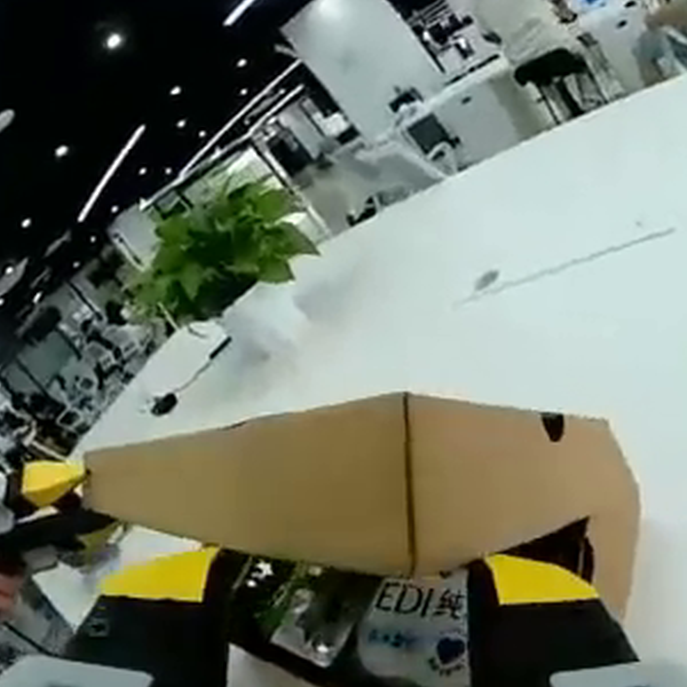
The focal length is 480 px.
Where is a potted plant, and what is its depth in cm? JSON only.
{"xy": [225, 257], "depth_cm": 81.7}
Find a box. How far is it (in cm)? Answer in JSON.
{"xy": [397, 482], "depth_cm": 9.5}
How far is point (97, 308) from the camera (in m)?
5.559
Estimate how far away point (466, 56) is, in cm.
486.7
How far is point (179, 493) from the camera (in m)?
0.172
